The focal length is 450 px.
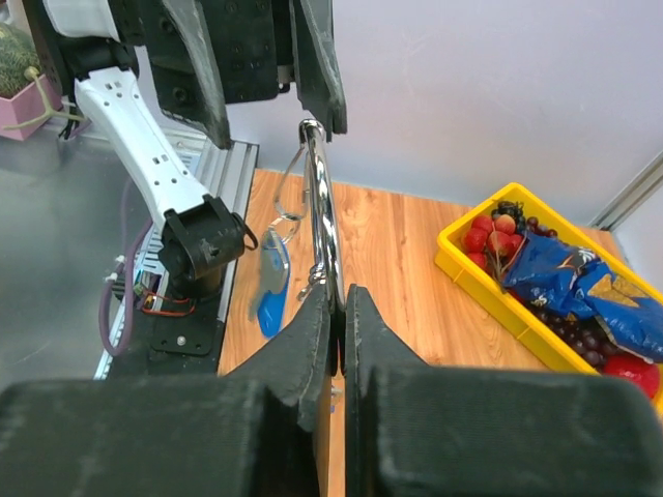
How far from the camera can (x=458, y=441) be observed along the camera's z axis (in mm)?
31

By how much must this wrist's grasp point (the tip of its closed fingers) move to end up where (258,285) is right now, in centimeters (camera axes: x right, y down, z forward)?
(-9.8, 3.4, 47.5)

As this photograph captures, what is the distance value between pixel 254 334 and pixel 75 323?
0.212 m

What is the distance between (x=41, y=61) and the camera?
0.511 meters

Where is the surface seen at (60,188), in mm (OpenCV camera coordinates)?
(-393, -86, 646)

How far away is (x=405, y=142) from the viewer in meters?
0.785

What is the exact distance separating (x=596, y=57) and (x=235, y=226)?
59.2cm

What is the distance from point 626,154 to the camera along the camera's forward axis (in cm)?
79.1

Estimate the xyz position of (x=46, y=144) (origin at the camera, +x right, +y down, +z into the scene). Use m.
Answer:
(-0.445, -0.162, 0.694)

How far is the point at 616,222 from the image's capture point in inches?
35.11

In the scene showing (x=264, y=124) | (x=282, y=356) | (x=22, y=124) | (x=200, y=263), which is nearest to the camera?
(x=282, y=356)

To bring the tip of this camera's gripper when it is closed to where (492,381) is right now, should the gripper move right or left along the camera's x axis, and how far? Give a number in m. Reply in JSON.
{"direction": "right", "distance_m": 0.016}

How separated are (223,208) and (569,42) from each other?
21.88 inches

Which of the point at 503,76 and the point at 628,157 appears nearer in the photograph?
the point at 503,76

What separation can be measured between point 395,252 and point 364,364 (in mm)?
643

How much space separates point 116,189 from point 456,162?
0.576 metres

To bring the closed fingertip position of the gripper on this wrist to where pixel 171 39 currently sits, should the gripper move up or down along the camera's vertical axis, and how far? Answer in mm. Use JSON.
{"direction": "up", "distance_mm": 111}

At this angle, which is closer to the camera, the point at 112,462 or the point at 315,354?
the point at 112,462

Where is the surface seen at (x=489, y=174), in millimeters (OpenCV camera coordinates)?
(299, -140, 834)

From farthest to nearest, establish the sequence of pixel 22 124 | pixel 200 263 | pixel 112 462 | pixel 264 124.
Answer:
pixel 264 124, pixel 22 124, pixel 200 263, pixel 112 462

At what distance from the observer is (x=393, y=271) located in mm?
691

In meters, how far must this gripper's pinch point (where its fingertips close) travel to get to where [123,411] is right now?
0.117

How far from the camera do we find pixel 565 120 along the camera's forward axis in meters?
0.742

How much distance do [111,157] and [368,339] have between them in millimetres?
723

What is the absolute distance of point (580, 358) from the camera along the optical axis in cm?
58.3

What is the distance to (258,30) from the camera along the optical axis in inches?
8.48

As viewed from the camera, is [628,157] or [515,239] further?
[628,157]
